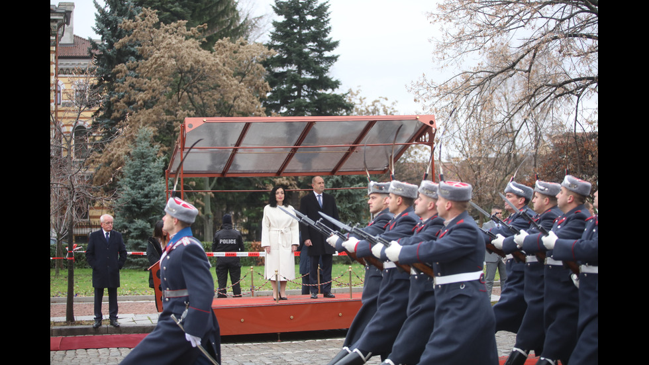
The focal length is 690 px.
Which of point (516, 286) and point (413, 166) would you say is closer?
point (516, 286)

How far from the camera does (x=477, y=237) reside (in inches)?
215

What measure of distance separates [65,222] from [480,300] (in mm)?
17730

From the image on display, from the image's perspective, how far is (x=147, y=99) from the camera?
3042 cm

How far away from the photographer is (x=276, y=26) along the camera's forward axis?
3753 centimetres

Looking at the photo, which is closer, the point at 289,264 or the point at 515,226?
the point at 515,226

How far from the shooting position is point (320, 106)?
36.4 meters

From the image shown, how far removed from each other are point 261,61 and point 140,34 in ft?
19.2

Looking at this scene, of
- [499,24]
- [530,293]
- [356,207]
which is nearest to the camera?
[530,293]

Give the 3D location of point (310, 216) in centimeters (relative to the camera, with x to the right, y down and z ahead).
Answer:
(-23, 56, 1122)

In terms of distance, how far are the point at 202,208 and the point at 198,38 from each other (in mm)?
9202

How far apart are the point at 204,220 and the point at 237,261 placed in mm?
22666

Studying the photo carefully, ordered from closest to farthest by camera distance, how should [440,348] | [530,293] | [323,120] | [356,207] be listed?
[440,348], [530,293], [323,120], [356,207]

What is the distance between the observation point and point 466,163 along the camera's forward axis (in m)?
35.2

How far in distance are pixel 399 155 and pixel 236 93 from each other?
2054 centimetres

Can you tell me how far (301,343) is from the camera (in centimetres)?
1027

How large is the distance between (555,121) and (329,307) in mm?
8966

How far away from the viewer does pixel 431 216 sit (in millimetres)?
6289

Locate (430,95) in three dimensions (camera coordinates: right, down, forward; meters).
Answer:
(2.53, -2.08, 16.39)

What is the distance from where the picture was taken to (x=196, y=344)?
5.14 m

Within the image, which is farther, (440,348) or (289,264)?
(289,264)

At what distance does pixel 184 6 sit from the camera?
3703 centimetres

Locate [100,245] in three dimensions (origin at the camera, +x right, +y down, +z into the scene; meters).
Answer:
(-3.87, 1.09, 11.89)
